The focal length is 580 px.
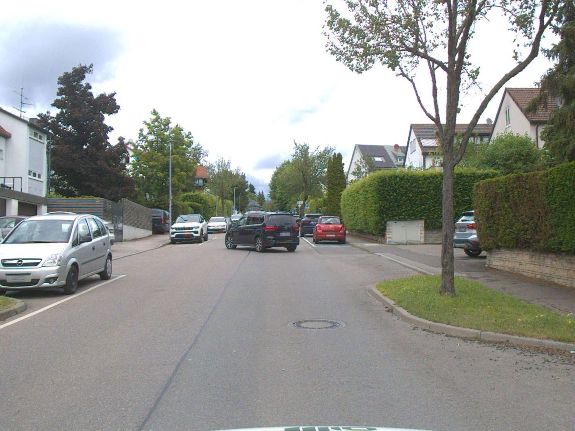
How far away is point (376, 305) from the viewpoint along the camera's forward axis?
994 centimetres

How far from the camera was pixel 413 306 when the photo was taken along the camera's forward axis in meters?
8.87

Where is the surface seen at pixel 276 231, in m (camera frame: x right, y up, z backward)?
(-0.47, -0.64, -24.04)

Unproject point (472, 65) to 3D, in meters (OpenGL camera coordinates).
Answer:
(3.40, 2.63, -10.61)

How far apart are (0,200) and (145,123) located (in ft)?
92.1

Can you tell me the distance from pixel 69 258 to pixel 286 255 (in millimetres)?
11719

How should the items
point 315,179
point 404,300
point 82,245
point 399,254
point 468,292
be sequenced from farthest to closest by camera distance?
point 315,179
point 399,254
point 82,245
point 468,292
point 404,300

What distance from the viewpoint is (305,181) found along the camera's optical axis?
62622 millimetres

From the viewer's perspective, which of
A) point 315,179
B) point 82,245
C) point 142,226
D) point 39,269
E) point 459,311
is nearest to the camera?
point 459,311

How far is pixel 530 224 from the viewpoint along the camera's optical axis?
509 inches

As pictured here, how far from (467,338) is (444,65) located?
442 centimetres

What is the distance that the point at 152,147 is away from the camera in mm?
54072

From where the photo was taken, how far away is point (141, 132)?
52898 mm

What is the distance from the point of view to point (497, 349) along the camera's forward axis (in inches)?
261

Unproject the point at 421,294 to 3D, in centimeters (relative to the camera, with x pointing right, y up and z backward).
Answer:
(228, -128, -985)

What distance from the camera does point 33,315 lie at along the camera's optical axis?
973 cm

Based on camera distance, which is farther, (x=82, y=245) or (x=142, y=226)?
(x=142, y=226)

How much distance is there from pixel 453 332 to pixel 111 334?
4.54m

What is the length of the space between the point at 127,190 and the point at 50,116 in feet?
27.3

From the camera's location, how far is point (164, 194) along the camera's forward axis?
52.2m

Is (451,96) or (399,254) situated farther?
(399,254)

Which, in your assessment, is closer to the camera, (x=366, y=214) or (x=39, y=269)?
(x=39, y=269)

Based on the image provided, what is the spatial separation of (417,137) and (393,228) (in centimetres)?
3961
